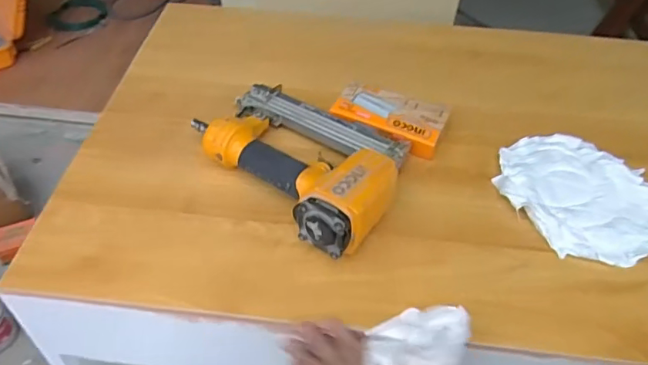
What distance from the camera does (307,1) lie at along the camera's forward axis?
1.766 m

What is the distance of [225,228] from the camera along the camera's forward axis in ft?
1.674

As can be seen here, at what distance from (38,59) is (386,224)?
2.064 meters

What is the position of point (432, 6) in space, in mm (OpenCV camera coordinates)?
(354, -575, 1678)

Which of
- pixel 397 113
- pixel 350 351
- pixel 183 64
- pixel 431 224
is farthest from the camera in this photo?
pixel 183 64

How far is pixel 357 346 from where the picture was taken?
16.96 inches

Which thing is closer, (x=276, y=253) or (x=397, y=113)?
(x=276, y=253)

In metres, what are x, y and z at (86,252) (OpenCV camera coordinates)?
(-0.221, 0.065, 0.474)

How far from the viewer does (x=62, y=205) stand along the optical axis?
19.95 inches

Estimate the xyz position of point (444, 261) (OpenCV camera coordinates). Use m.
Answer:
(0.117, 0.076, 0.508)

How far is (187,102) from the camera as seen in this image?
63.5 centimetres

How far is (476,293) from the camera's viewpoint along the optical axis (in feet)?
1.639

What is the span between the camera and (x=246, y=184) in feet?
1.782

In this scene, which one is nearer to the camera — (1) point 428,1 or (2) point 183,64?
(2) point 183,64

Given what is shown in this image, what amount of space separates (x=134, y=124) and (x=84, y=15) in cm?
217.5

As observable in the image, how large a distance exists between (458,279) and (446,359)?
10.8cm

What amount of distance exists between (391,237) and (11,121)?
1.971m

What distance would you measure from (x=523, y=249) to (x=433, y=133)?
0.154 metres

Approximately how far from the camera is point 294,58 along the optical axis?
747mm

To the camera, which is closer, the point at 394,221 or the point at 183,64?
the point at 394,221

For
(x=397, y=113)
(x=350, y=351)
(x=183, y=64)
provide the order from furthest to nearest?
(x=183, y=64) > (x=397, y=113) > (x=350, y=351)

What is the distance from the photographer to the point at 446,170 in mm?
581
